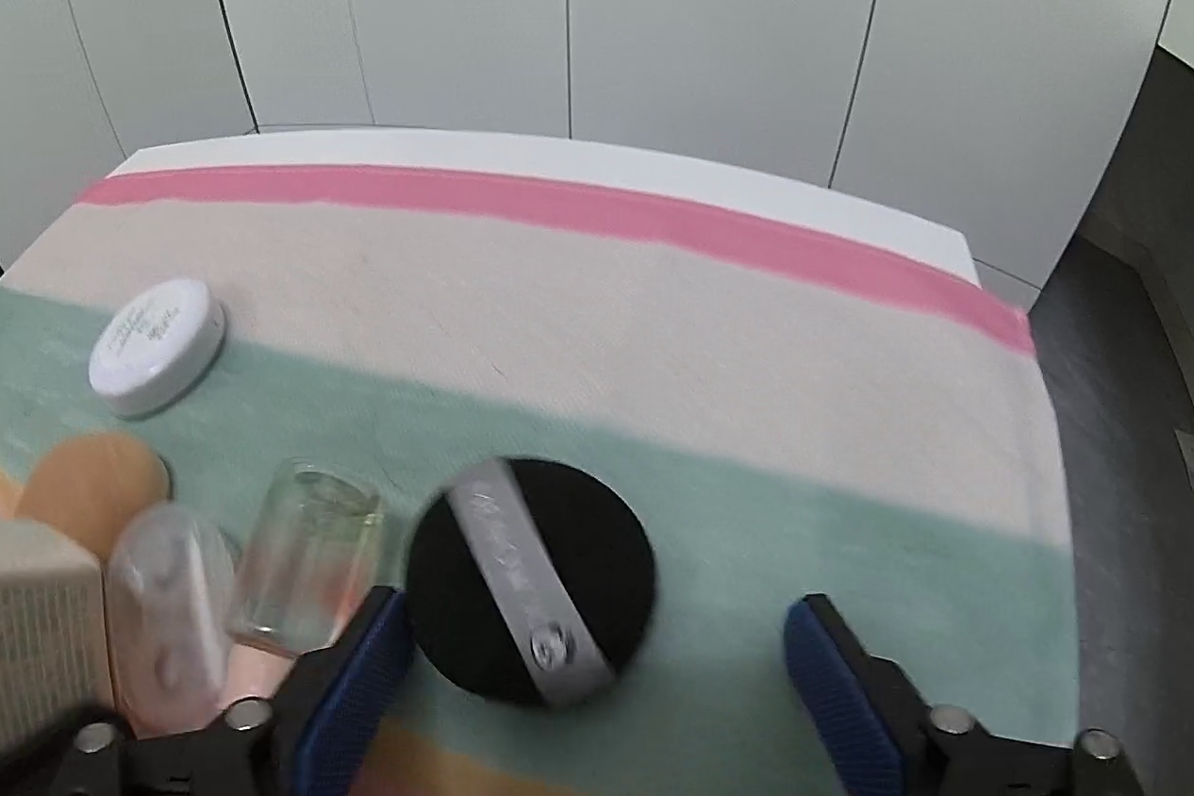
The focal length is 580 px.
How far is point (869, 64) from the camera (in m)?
0.66
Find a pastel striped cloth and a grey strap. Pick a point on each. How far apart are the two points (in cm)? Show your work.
Pastel striped cloth: at (687, 303), depth ≈ 17.8 cm
Grey strap: at (529, 582), depth ≈ 10.9 cm
Gap in the image plane ≈ 8.2 cm
Depth gap = 17.8 - 10.9 = 6.9 cm
Straight-line distance = √(gap in the image plane² + depth gap²) = √(8.2² + 6.9²) = 10.7 cm
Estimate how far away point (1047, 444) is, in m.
0.15
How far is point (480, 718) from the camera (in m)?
0.11
